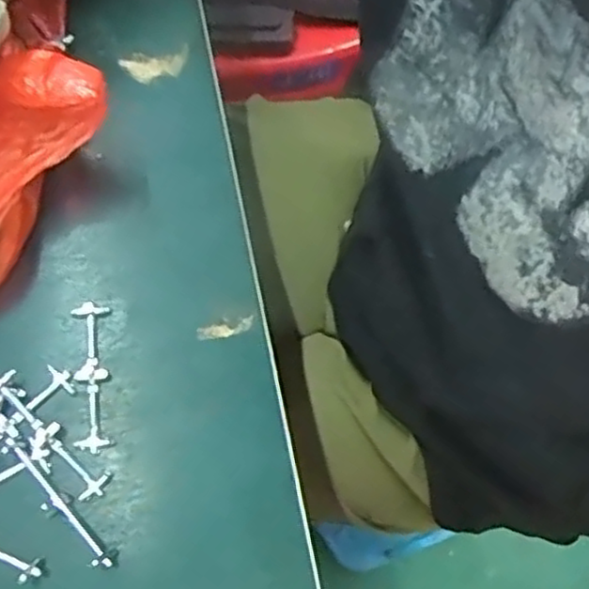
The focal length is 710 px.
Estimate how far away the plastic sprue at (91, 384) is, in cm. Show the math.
Edges: (90, 301), (92, 453)
True size ~ 7.2 cm
Size in pixels = sqrt((92 - 90)**2 + (453 - 301)**2) = 152 px
Depth = focal length * true size / size in pixels = 710 * 7.2 / 152 = 33.6 cm
